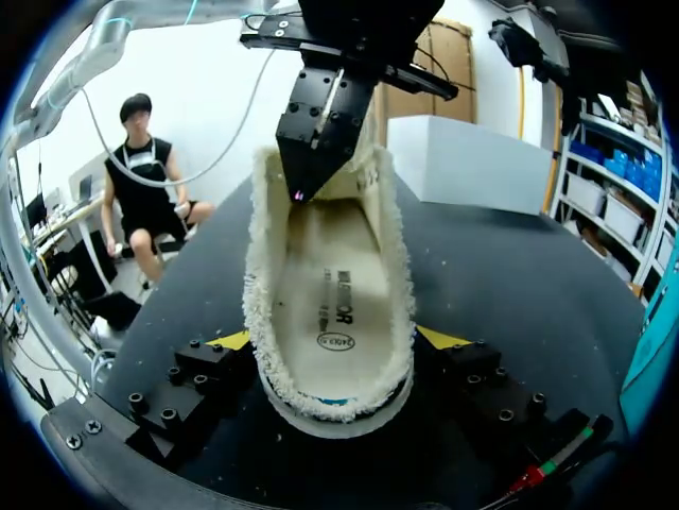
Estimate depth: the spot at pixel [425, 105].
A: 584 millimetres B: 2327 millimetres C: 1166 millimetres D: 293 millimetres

C: 1166 millimetres

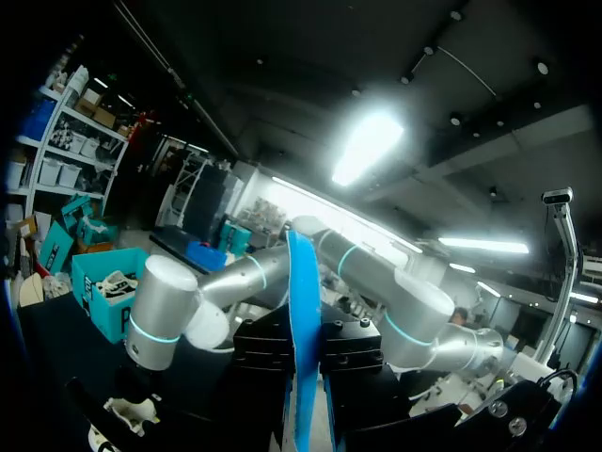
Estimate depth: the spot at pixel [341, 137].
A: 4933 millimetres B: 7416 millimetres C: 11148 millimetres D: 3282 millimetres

D: 3282 millimetres

